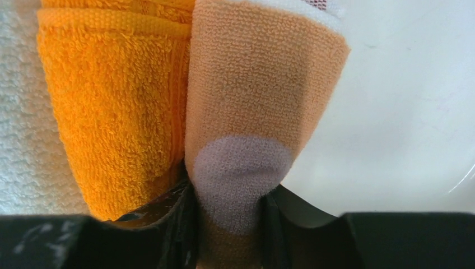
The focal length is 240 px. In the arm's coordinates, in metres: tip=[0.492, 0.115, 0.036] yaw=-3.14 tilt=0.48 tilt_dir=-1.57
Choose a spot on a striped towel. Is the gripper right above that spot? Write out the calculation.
Striped towel: pixel (257, 85)
Going straight down, the gripper lands at: (231, 169)
Offset right in the image ~ 0.010 m
Offset up in the image ~ 0.060 m
Image right, in the arm's axes = (cos(yaw), sin(yaw)) = (cos(-3.14), sin(-3.14)) = (-1.000, -0.002)
Image up, in the arm's axes = (-sin(yaw), cos(yaw)) = (0.002, -1.000)
Move = offset right * image right + offset up * image up = 0.010 * (-1.000, -0.002) + 0.060 * (0.002, -1.000) = (-0.010, -0.060) m
New position = tip + move = (0.492, 0.115) + (-0.010, -0.060) = (0.482, 0.055) m
Length of the move = sqrt((-0.010)**2 + (-0.060)**2) = 0.061 m
Lined up (within 0.02 m)? 0.061 >= 0.02, so no
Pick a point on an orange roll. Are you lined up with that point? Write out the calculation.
Orange roll: pixel (112, 101)
Going straight down, the gripper lands at: (231, 169)
Offset right in the image ~ -0.039 m
Offset up in the image ~ 0.055 m
Image right, in the arm's axes = (cos(yaw), sin(yaw)) = (cos(-3.14), sin(-3.14)) = (-1.000, -0.002)
Image up, in the arm's axes = (-sin(yaw), cos(yaw)) = (0.002, -1.000)
Move = offset right * image right + offset up * image up = -0.039 * (-1.000, -0.002) + 0.055 * (0.002, -1.000) = (0.039, -0.055) m
New position = tip + move = (0.492, 0.115) + (0.039, -0.055) = (0.531, 0.060) m
Length of the move = sqrt(0.039**2 + (-0.055)**2) = 0.067 m
Lined up (within 0.02 m)? 0.067 >= 0.02, so no
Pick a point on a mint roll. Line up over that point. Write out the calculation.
Mint roll: pixel (19, 112)
Going straight down, the gripper lands at: (231, 169)
Offset right in the image ~ -0.077 m
Offset up in the image ~ 0.049 m
Image right, in the arm's axes = (cos(yaw), sin(yaw)) = (cos(-3.14), sin(-3.14)) = (-1.000, -0.002)
Image up, in the arm's axes = (-sin(yaw), cos(yaw)) = (0.002, -1.000)
Move = offset right * image right + offset up * image up = -0.077 * (-1.000, -0.002) + 0.049 * (0.002, -1.000) = (0.077, -0.049) m
New position = tip + move = (0.492, 0.115) + (0.077, -0.049) = (0.569, 0.066) m
Length of the move = sqrt(0.077**2 + (-0.049)**2) = 0.091 m
Lined up to begin with (within 0.02 m)? 0.091 >= 0.02, so no
